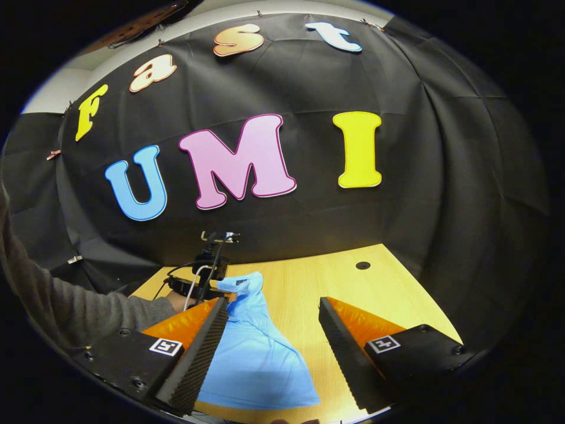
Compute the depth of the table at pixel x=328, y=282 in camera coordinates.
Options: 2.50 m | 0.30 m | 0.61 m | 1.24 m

0.61 m

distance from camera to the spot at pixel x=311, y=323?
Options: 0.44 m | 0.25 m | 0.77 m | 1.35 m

0.44 m

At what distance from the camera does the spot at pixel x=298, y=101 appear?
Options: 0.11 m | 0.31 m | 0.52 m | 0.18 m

0.52 m

